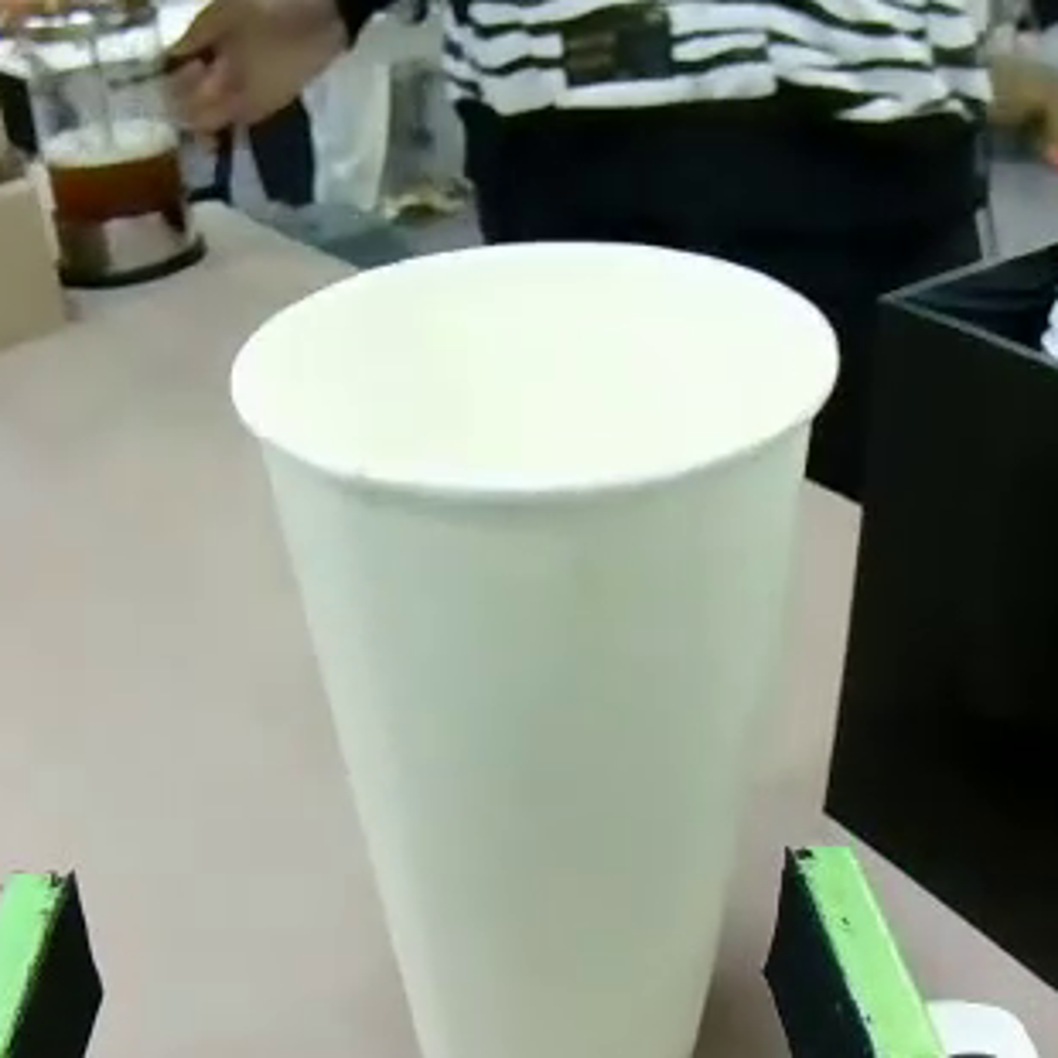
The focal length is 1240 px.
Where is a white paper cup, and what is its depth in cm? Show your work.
Pixel: (445, 401)
Opposite edges: (499, 248), (709, 980)
Span in pixels = √((709 − 499)² + (980 − 248)²) = 762 px
Physical span ≈ 14.1 cm
Distance = focal length × physical span ÷ span in pixels = 1240 × 14.1 ÷ 762 = 22.9 cm
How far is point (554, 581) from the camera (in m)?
0.153
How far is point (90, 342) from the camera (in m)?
0.667
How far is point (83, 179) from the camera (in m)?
0.725
